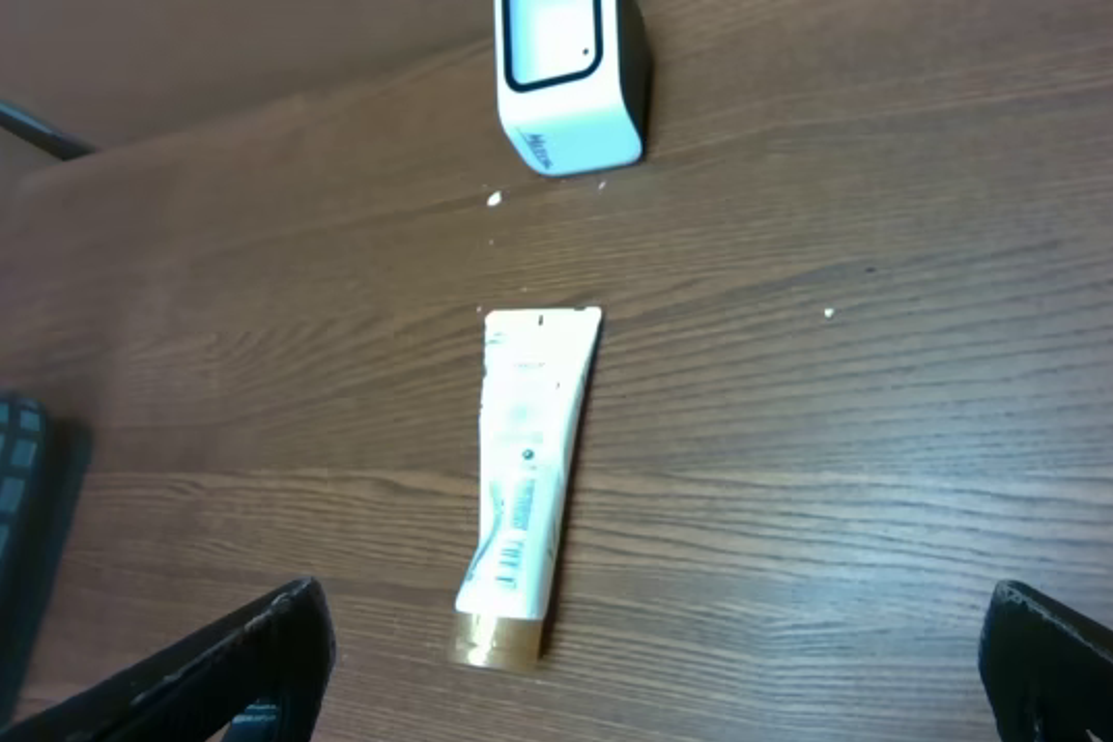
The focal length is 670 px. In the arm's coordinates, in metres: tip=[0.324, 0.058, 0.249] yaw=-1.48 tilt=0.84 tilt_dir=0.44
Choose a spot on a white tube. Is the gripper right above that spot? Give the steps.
White tube: pixel (537, 340)
Going straight down, the gripper lands at: (846, 614)
Gap right in the picture ≈ -0.173 m
Gap up in the picture ≈ 0.162 m
Picture right, in the arm's axes = (cos(yaw), sin(yaw)) = (cos(-1.48), sin(-1.48)) = (0.091, -0.996)
Picture up, in the arm's axes = (-sin(yaw), cos(yaw)) = (0.996, 0.091)
Move = gap right * picture right + gap up * picture up = -0.173 * (0.091, -0.996) + 0.162 * (0.996, 0.091) = (0.146, 0.187) m
New position = tip + move = (0.324, 0.058) + (0.146, 0.187) = (0.470, 0.245) m
Distance to move = sqrt(0.146^2 + 0.187^2) = 0.237 m
Lined up (within 0.02 m)? 0.237 >= 0.02, so no
